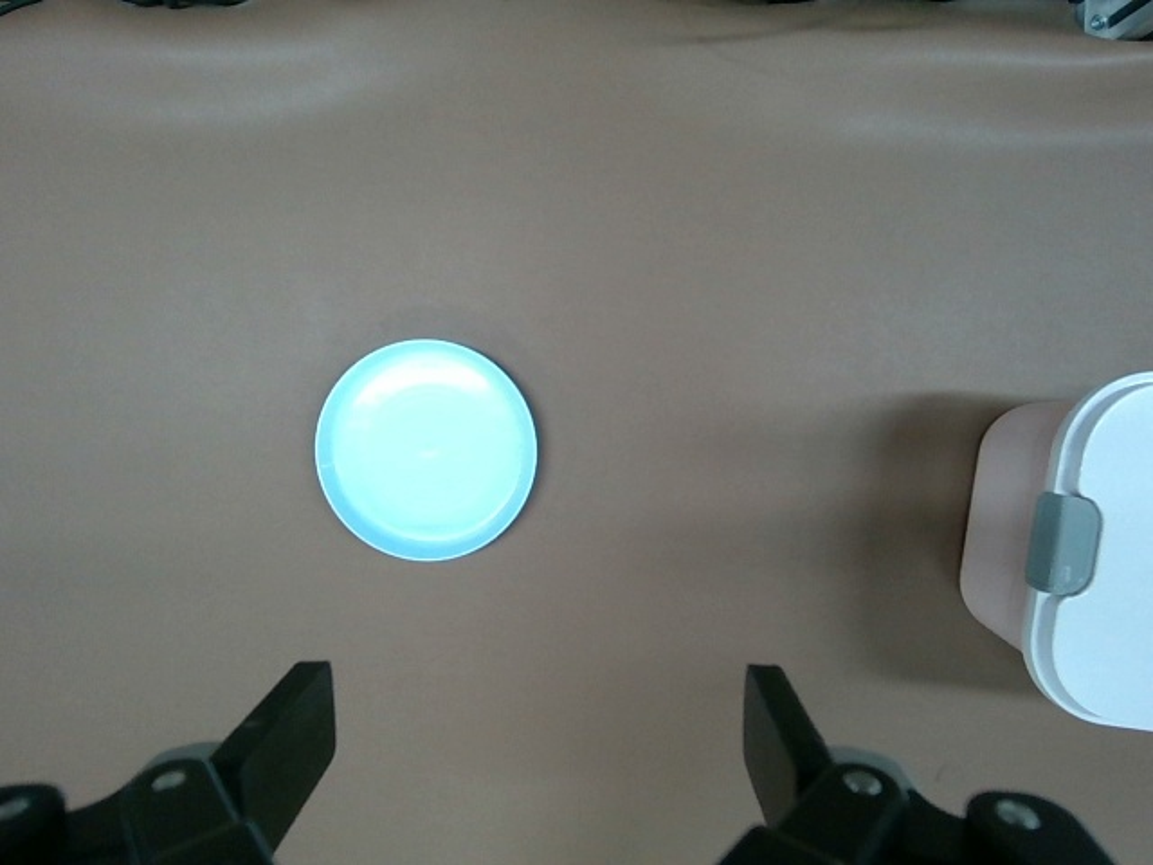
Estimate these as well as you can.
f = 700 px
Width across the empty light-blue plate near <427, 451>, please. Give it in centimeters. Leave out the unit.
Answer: 18.6
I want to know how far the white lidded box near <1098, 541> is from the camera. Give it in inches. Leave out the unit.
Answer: 17.6
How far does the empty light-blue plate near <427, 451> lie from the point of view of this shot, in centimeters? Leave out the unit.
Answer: 59.5
